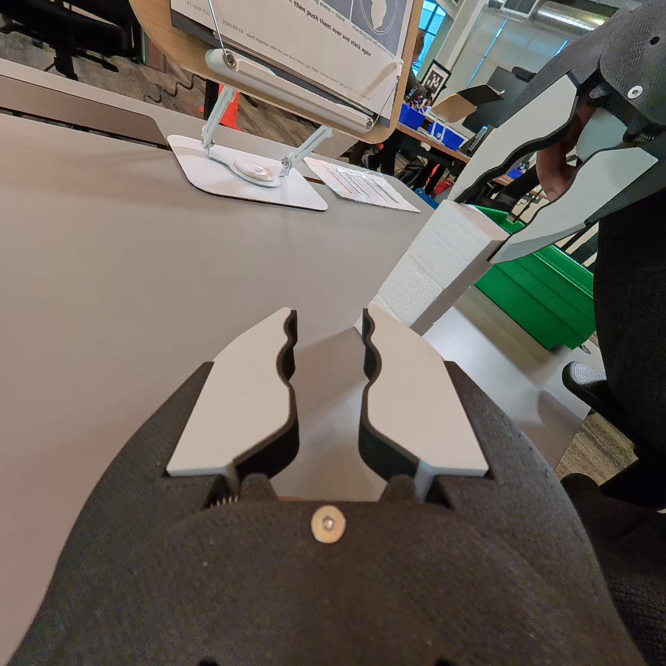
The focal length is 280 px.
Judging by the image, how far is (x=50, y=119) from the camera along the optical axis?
33.4cm

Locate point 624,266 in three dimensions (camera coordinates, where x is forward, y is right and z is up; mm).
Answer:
(249, 259, 59)

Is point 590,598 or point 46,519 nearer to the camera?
point 590,598

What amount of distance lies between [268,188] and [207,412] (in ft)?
1.49

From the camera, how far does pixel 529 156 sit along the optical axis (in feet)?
11.47

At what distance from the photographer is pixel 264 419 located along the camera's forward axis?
0.242ft

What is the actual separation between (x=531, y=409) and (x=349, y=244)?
13.04 inches

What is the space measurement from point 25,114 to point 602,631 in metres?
0.56

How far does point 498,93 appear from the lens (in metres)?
2.06

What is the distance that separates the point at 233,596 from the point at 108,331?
210 millimetres

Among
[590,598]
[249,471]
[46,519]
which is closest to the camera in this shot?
[590,598]

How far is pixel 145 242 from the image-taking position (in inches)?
10.34

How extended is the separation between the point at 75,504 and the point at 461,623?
17.2 cm

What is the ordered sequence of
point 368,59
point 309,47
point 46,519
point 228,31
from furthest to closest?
point 368,59 > point 309,47 > point 228,31 > point 46,519

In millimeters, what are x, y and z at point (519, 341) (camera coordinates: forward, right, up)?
(462, 308, -13)

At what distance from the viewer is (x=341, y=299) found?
1.097 ft

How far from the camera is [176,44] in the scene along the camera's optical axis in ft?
0.84

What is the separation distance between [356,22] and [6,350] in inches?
18.21

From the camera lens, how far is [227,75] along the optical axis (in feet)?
0.92

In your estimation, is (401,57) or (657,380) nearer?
(657,380)

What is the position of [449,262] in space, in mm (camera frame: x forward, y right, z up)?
(215, 90, 54)

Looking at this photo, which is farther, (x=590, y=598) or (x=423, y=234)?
(x=423, y=234)

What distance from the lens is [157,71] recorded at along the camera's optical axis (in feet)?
9.58
